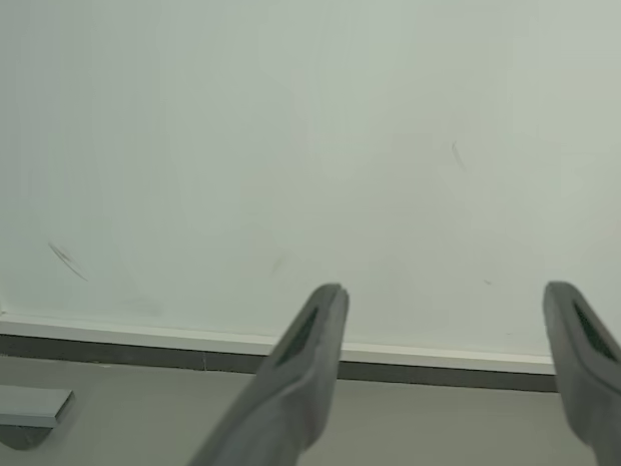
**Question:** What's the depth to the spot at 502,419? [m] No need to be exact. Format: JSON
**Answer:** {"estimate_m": 0.66}

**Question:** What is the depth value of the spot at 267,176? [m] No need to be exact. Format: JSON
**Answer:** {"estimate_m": 0.60}

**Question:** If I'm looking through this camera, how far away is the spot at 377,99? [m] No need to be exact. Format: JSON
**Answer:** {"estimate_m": 0.53}

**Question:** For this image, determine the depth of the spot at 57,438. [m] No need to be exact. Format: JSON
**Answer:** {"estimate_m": 0.67}

